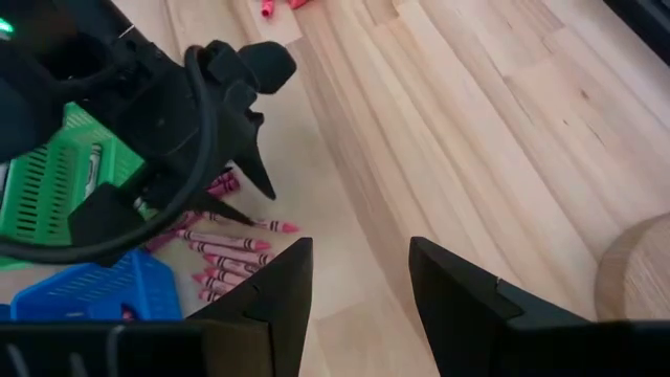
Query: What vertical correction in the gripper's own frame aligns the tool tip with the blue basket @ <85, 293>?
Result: down by 13.0 centimetres
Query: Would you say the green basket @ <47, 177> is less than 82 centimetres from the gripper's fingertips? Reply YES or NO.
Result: YES
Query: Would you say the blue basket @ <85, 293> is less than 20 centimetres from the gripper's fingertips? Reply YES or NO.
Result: NO
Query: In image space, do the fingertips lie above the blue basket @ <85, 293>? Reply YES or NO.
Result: YES
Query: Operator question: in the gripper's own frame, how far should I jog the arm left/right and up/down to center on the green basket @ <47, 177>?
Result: left by 29.6 centimetres, down by 5.1 centimetres
